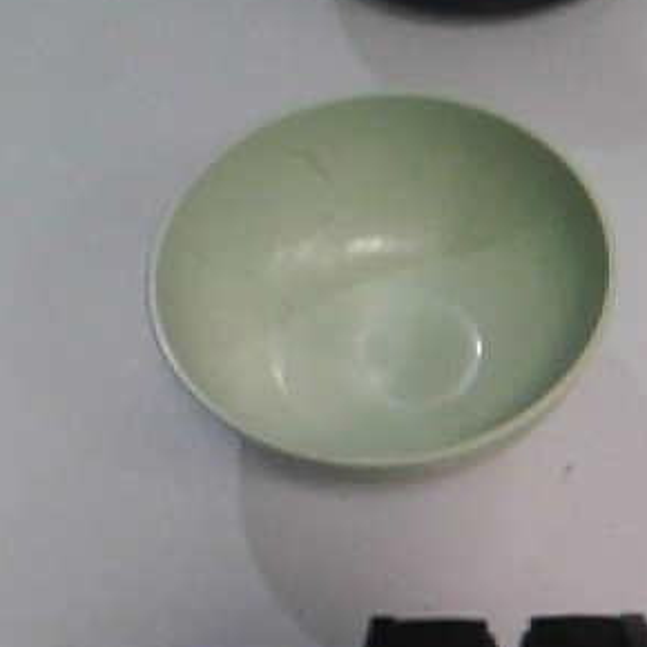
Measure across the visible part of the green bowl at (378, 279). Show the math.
True span: about 13.6 cm
Edges: (150, 282), (610, 282)
Span in the image = 610 - 150 = 460 px
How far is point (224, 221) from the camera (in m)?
0.356
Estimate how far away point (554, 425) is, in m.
0.364
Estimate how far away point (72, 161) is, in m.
0.414
